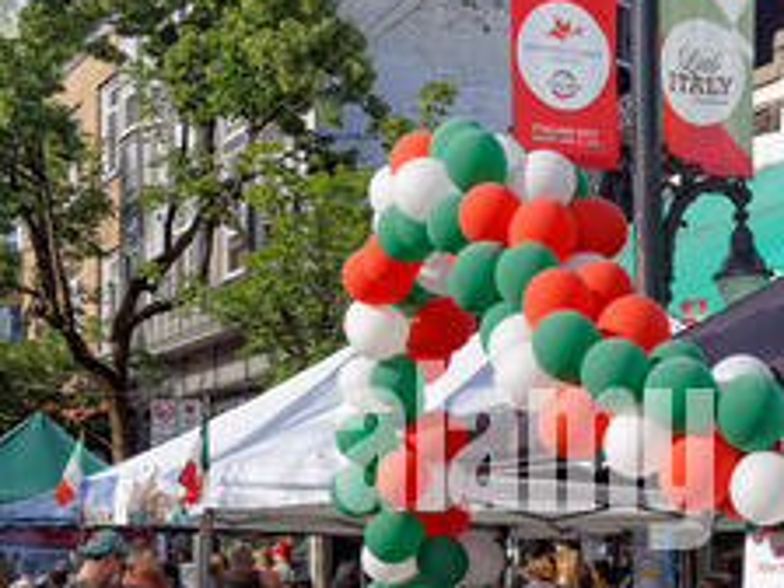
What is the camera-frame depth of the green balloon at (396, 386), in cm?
948.4
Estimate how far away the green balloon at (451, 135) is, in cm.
867.6
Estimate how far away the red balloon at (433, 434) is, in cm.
918.8
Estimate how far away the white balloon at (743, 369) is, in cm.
719.1
